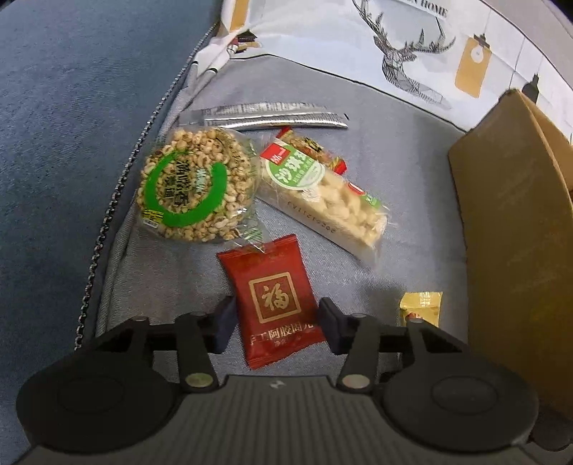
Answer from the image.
Prompt: i need the depth for pixel <101, 159>
I need it in cm.
Response: Roughly 12.2 centimeters

Prompt: Please give distance of pixel <126, 125> from pixel <433, 121>. I need it in cm.
Response: Roughly 35.1 centimeters

Prompt: depth of pixel <126, 125>
I need it in cm.
Response: Roughly 14.1 centimeters

Prompt: Pick the farther one: pixel <179, 267> or pixel <359, 58>.
Response: Pixel <359, 58>

Prompt: Estimate the distance from the camera to pixel <156, 222>. I need it in cm.
Response: Roughly 15.5 centimeters

Prompt: I want to know how far pixel <433, 121> is from the camera. I need it in cm.
Response: Roughly 28.8 centimeters

